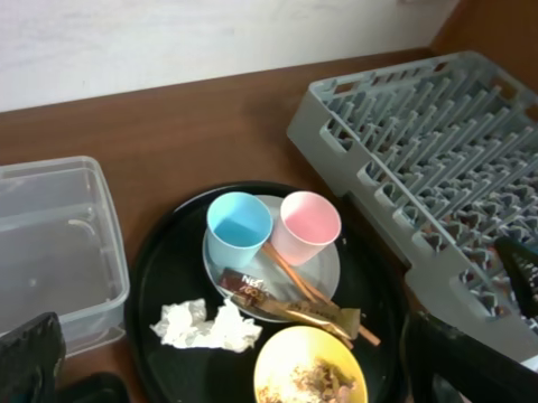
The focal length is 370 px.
The tissue: nearer than 550 mm to the end effector's fingertips? -> Yes
